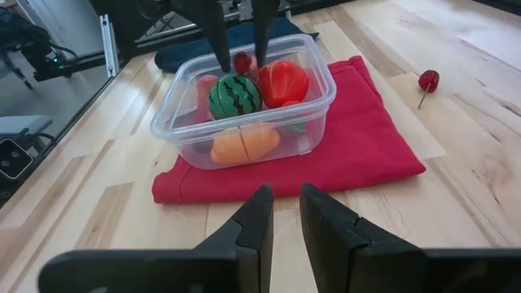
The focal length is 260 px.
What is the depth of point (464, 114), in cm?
26.3
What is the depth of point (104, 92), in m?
0.53
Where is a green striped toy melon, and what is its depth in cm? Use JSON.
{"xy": [234, 98], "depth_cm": 28.2}
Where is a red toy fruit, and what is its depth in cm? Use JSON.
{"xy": [282, 80], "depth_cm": 29.8}
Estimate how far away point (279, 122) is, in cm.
22.0
